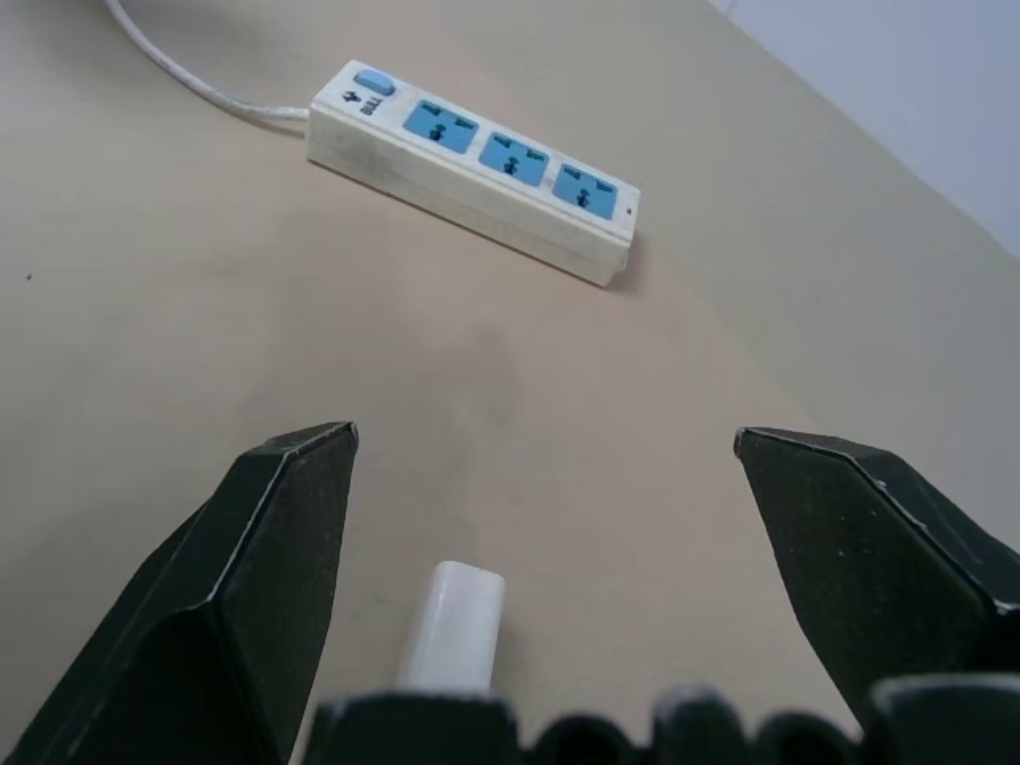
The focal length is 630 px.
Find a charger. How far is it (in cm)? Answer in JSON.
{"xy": [451, 623], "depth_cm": 16.0}
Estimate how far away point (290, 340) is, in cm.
22.8
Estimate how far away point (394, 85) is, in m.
0.298
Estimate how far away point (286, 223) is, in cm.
26.4
